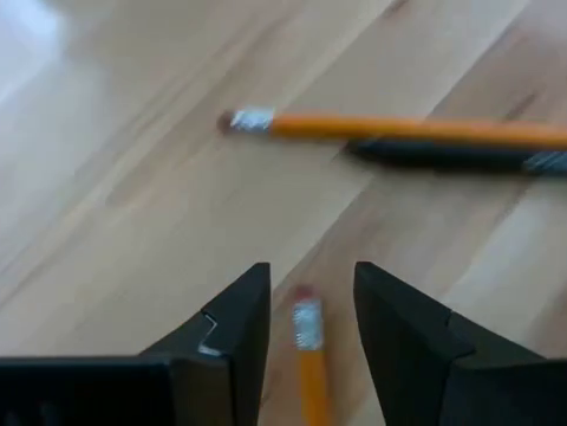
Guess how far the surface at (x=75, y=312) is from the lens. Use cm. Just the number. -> 13.3
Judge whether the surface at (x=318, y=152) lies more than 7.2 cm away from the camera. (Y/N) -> Y.
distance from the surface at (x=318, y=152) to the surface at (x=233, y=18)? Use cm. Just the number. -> 7.5
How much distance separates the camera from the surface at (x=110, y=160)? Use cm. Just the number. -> 15.1
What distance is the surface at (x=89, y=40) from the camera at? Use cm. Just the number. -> 16.9
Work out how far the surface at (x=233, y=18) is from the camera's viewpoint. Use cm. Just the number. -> 17.1
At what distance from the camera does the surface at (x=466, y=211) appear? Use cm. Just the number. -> 14.0
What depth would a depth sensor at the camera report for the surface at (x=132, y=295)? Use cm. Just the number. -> 13.4
